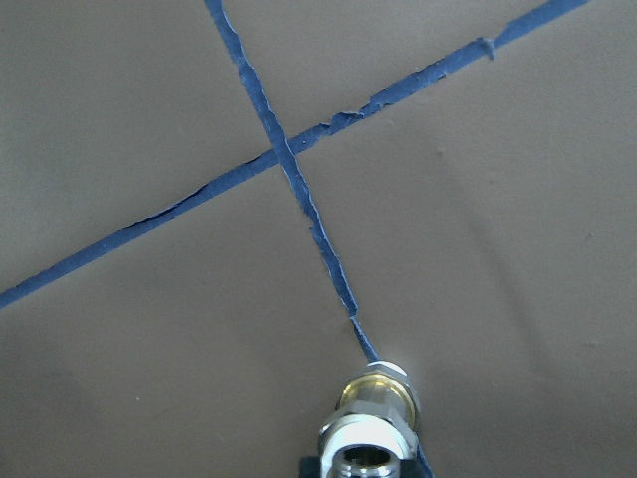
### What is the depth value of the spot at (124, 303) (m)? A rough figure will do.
The camera is 0.30m from the spot at (124, 303).

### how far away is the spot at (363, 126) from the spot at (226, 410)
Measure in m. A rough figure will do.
That's roughly 0.19m.

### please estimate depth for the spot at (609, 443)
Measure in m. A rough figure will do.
I'd say 0.24m.

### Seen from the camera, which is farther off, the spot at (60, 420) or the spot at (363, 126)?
The spot at (60, 420), by depth.

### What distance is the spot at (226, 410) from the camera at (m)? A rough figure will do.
Somewhere near 0.29m.

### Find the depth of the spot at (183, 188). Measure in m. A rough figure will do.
Approximately 0.29m.

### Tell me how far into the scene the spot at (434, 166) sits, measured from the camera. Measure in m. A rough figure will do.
I'd say 0.25m.

